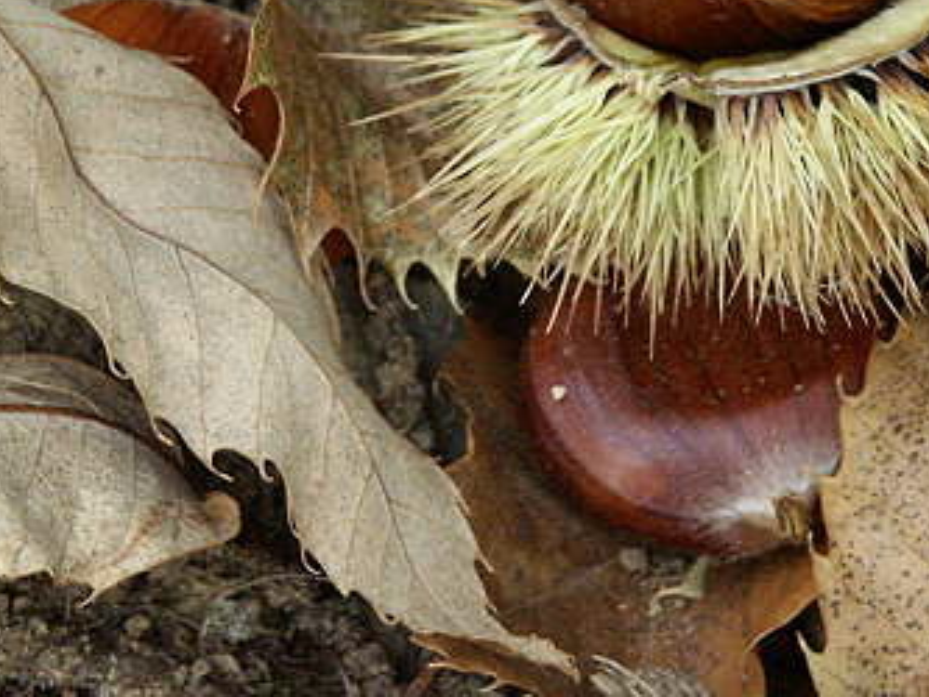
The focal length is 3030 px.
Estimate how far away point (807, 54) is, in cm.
23.6
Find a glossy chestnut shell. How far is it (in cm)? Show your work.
Pixel: (690, 414)
Edge pixels: (525, 388), (838, 439)
Size in pixels = √((838 − 525)² + (439 − 388)²) = 317 px
Physical size ≈ 2.7 cm
Distance = focal length × physical size / size in pixels = 3030 × 2.7 / 317 = 25.8 cm
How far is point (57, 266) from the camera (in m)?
0.24
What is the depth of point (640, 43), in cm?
24.3
